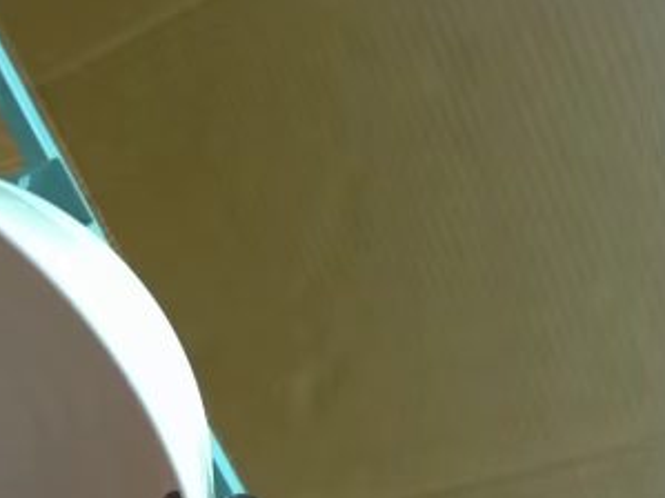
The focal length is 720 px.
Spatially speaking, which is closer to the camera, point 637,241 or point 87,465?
point 87,465

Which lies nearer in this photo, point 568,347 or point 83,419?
point 83,419

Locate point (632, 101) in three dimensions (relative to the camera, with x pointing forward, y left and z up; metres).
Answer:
(0.430, -0.161, 0.080)

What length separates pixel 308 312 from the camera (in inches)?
19.33

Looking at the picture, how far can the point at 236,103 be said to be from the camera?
0.458 m

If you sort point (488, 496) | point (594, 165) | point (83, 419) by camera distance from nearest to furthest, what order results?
point (83, 419) < point (594, 165) < point (488, 496)

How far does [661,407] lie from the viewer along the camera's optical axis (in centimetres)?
47.7

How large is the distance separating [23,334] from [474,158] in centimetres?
36.9

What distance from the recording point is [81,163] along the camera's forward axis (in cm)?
48.1

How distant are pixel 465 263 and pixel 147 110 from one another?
0.741 ft

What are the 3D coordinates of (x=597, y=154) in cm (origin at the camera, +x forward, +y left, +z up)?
(44.0, -14.6, 5.3)

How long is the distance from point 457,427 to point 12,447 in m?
0.415

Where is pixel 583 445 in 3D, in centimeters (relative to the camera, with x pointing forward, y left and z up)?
(49.2, -15.7, -12.7)

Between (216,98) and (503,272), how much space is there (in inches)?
8.22

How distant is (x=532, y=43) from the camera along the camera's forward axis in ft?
1.404

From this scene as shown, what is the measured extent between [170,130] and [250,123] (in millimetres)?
54

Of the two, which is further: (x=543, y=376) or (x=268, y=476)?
(x=268, y=476)

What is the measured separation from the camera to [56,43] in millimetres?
460

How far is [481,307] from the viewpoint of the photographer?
47.5 cm

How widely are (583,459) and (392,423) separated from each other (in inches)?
4.77

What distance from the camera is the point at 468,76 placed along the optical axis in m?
0.437

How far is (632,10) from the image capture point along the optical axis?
41.6 centimetres

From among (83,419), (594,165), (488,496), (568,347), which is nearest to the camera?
(83,419)
